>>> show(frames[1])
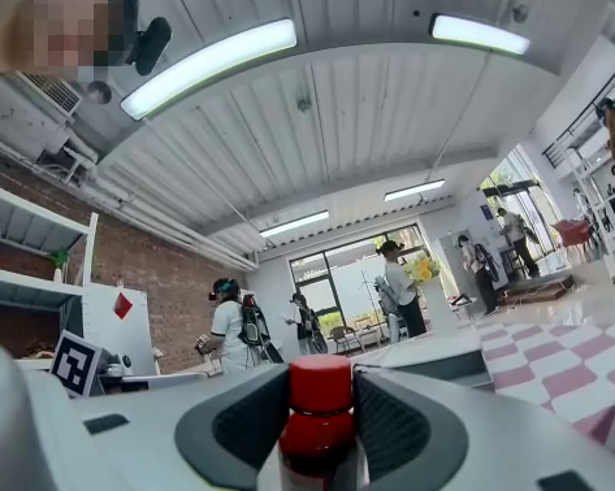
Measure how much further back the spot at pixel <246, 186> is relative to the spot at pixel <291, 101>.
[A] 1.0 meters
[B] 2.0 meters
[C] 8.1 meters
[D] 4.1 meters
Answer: A
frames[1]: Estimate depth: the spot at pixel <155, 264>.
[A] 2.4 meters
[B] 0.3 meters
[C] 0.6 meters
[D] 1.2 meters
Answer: A
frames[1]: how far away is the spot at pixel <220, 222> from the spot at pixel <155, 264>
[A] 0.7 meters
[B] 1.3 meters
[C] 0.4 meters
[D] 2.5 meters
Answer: B
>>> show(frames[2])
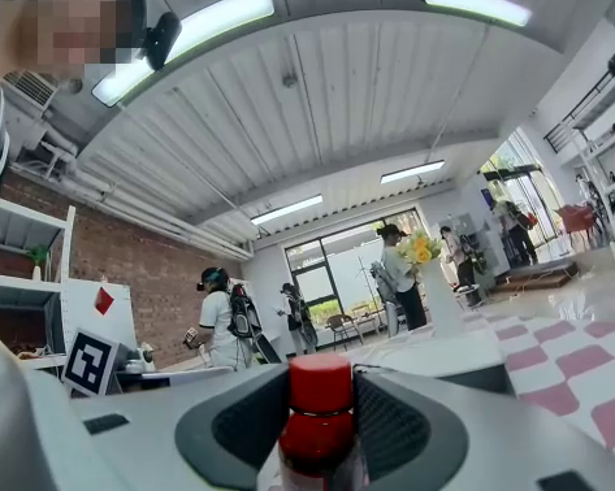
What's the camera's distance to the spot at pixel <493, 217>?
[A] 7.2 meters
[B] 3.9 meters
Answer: B
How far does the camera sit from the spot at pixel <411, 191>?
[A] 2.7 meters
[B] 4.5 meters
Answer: B
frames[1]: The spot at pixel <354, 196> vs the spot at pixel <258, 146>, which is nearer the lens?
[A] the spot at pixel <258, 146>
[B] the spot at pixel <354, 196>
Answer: A
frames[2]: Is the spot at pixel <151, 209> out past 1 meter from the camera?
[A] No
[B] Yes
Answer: B
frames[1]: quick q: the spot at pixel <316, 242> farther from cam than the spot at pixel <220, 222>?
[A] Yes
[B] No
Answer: A
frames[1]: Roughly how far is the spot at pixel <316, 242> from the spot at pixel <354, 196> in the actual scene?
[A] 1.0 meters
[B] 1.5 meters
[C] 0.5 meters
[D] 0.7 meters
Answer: B
